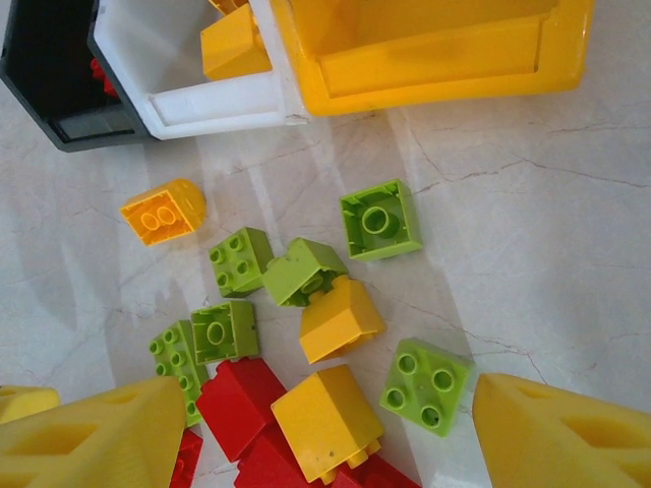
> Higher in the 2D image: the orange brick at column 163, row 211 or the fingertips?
The orange brick at column 163, row 211
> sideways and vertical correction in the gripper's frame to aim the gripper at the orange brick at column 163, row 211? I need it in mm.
Left: 106 millimeters / down: 23 millimeters
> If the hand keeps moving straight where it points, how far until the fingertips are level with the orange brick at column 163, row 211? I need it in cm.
Around 17.6 centimeters
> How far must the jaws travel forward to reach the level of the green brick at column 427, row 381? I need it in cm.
Around 6.0 centimeters
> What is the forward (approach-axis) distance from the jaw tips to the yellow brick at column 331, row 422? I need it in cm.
Around 5.6 centimeters
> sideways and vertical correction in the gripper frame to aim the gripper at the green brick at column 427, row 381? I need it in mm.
Right: 44 millimeters / down: 55 millimeters
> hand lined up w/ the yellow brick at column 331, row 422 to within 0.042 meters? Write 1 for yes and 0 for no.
0
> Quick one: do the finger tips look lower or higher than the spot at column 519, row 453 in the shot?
Higher
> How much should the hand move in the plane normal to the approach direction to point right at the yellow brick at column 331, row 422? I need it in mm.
Right: 3 millimeters / down: 76 millimeters
